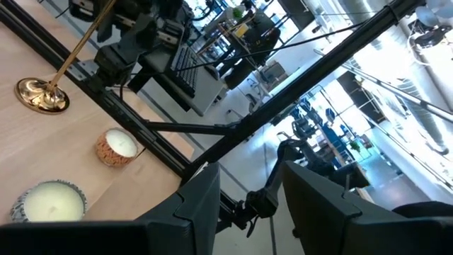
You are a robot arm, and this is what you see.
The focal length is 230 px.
1. Determine whether the round white candle at pixel (122,144) is narrower than 25 millimeters.
Nope.
2. Compute the depth of the round white candle at pixel (122,144) in camera coordinates. I need it in mm.
The depth is 370 millimeters.
3. What's the distance to the thin gold stem from the camera position? I need it in mm.
Approximately 360 millimeters.
4. what depth is the black keyboard at
I need it in mm.
About 937 millimeters.
